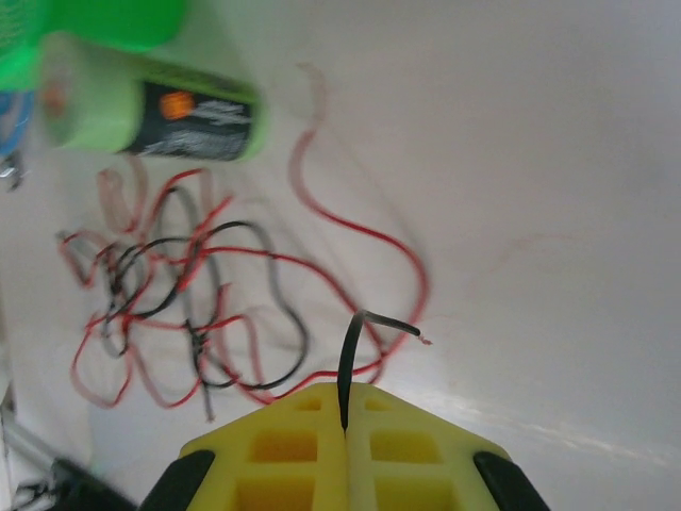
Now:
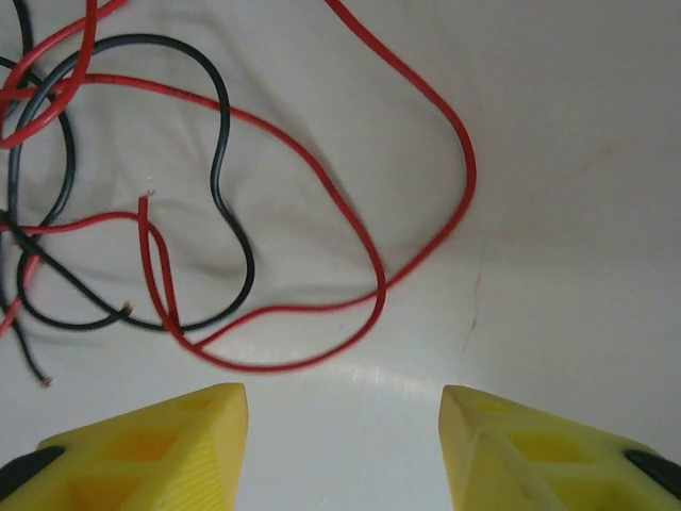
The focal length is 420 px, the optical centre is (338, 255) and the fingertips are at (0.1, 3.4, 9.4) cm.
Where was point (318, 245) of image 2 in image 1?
[342, 328]
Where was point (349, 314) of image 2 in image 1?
[365, 375]
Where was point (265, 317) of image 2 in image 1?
[318, 379]
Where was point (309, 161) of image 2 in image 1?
[329, 280]
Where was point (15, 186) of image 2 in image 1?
[190, 306]
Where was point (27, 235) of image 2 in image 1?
[196, 334]
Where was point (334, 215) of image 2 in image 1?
[348, 309]
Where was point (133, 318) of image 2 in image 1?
[240, 382]
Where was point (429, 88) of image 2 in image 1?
[388, 238]
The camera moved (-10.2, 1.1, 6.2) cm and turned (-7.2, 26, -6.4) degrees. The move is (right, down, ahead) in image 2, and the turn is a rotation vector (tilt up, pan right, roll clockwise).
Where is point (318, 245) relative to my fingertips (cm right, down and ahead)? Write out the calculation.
Match in image 1: (342, 328)
Lens distortion: small
Without the rotation = (342, 328) rotated by (7.2, -26, 6.4) degrees = (133, 267)
Disparity in x = 133 − 318 = -185 px
Pixels from centre = 133 − 338 = -205 px
Depth = (focal length × move right − pixels from centre × move ahead) / disparity = (420 × (-10.2) − (-205) × 6.2) / (-185) = (-4284 − (-1271)) / (-185) = -3013 / (-185) = 16.3 cm
Right of the camera = (x − centre x) × depth / focal length = (318 − 338) × 16.3 / 420 = -0.8 cm
Down from the camera = (y − centre y) × depth / focal length = (245 − 255) × 16.3 / 420 = -0.4 cm
Offset = (right, down, depth) − fingertips = (-0.8, -0.4, 16.3) − (0.1, 3.4, 9.4) = (-0.9, -3.8, 6.9) cm
If I closed now, would that point be between the fingertips? no
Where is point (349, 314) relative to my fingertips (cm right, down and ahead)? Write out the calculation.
Match in image 1: (365, 375)
Lens distortion: small
Without the rotation = (365, 375) rotated by (7.2, -26, 6.4) degrees = (156, 318)
Disparity in x = 156 − 349 = -193 px
Pixels from centre = 156 − 338 = -182 px
Depth = (focal length × move right − pixels from centre × move ahead) / disparity = (420 × (-10.2) − (-182) × 6.2) / (-193) = (-4284 − (-1128.4)) / (-193) = -3155.6 / (-193) = 16.4 cm
Right of the camera = (x − centre x) × depth / focal length = (349 − 338) × 16.4 / 420 = 0.4 cm
Down from the camera = (y − centre y) × depth / focal length = (314 − 255) × 16.4 / 420 = 2.3 cm
Offset = (right, down, depth) − fingertips = (0.4, 2.3, 16.4) − (0.1, 3.4, 9.4) = (0.3, -1.1, 7.0) cm
If I closed now, would that point be between the fingertips? no
